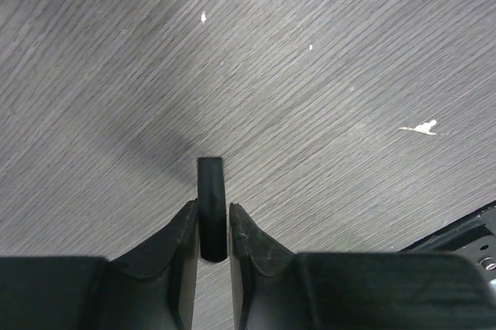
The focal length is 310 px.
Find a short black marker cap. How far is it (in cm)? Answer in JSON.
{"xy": [211, 185], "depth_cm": 12.3}
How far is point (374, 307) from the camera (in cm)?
3.1
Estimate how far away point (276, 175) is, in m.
0.165
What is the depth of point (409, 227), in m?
0.211
